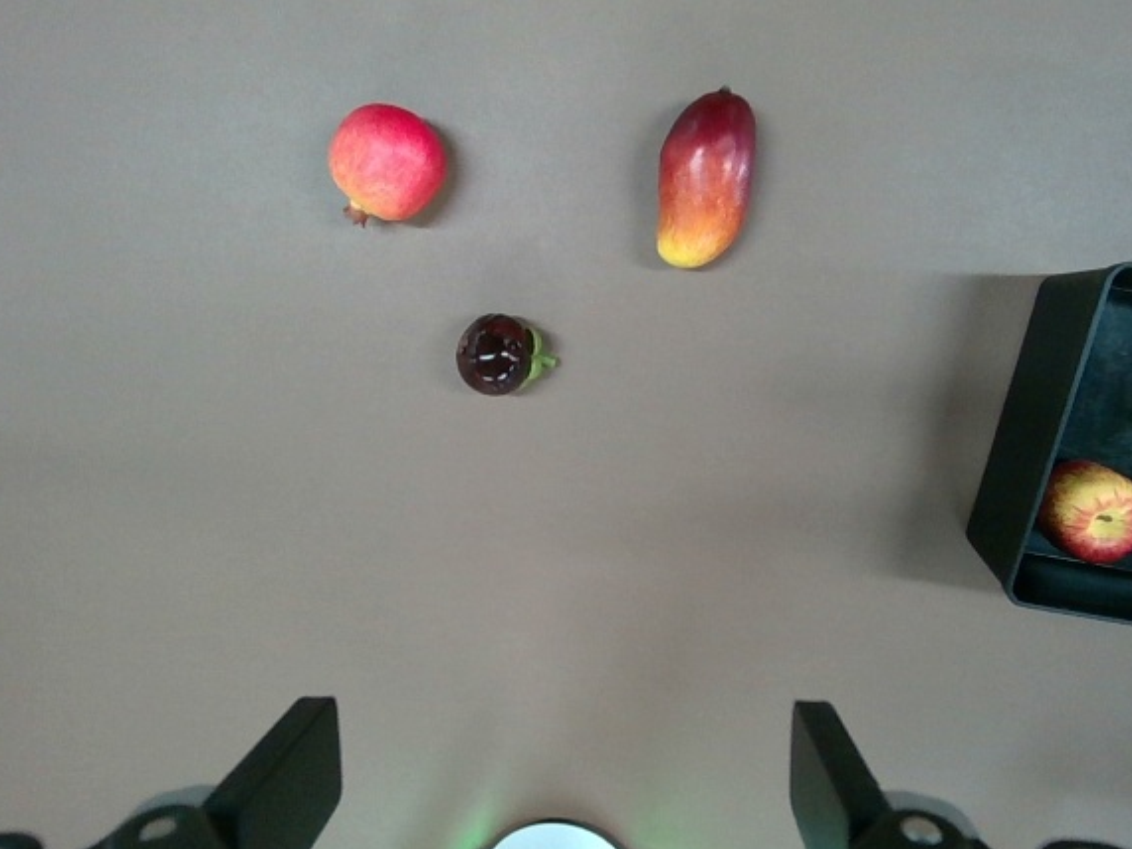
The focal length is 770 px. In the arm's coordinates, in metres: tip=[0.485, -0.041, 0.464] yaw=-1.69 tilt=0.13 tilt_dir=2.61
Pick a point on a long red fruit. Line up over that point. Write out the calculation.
Long red fruit: at (710, 145)
Going straight down, the gripper lands at: (629, 407)
Error right in the image ≈ 0.060 m
Error up in the image ≈ 0.187 m
Image right, in the arm's axes = (cos(yaw), sin(yaw)) = (cos(-1.69), sin(-1.69)) = (-0.119, -0.993)
Image up, in the arm's axes = (-sin(yaw), cos(yaw)) = (0.993, -0.119)
Move = error right × image right + error up × image up = 0.060 × (-0.119, -0.993) + 0.187 × (0.993, -0.119) = (0.179, -0.082) m
Goal = tip + move = (0.485, -0.041) + (0.179, -0.082) = (0.664, -0.123) m
Distance to move = √(0.179² + (-0.082)²) = 0.197 m
Lined up already (within 0.02 m)? 0.197 ≥ 0.02, so no
